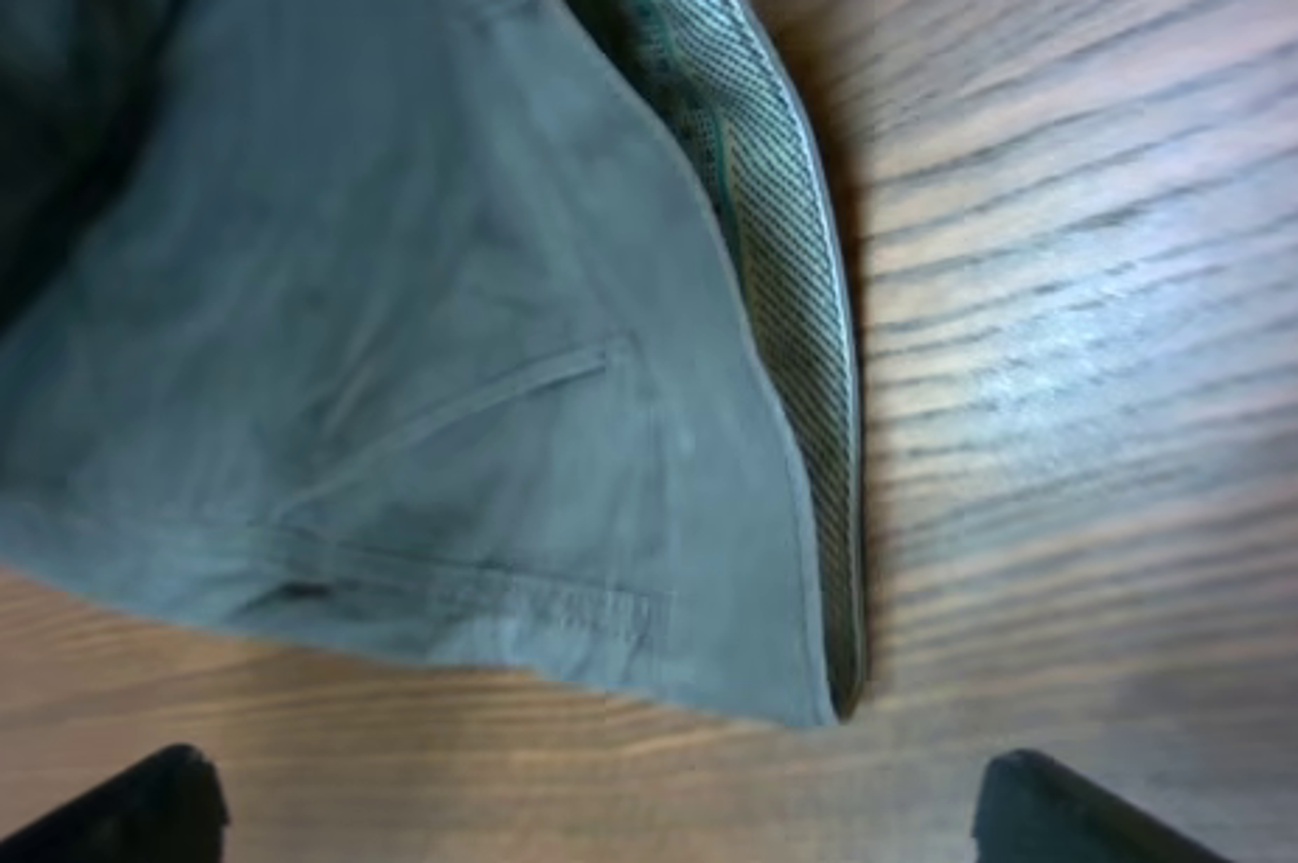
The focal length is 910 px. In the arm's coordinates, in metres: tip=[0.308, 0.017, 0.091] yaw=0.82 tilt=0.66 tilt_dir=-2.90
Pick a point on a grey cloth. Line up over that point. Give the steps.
Grey cloth: at (371, 416)
Where the gripper would land: (879, 604)
Error right in the image ≈ -0.139 m
Error up in the image ≈ 0.035 m
Image right, in the arm's axes = (cos(yaw), sin(yaw)) = (cos(0.82), sin(0.82)) = (0.682, 0.731)
Image up, in the arm's axes = (-sin(yaw), cos(yaw)) = (-0.731, 0.682)
Move = error right × image right + error up × image up = -0.139 × (0.682, 0.731) + 0.035 × (-0.731, 0.682) = (-0.120, -0.078) m
New position = tip + move = (0.308, 0.017) + (-0.120, -0.078) = (0.188, -0.061) m
Length of the move = √((-0.120)² + (-0.078)²) = 0.143 m
Lined up to begin with (within 0.02 m)? 0.143 ≥ 0.02, so no
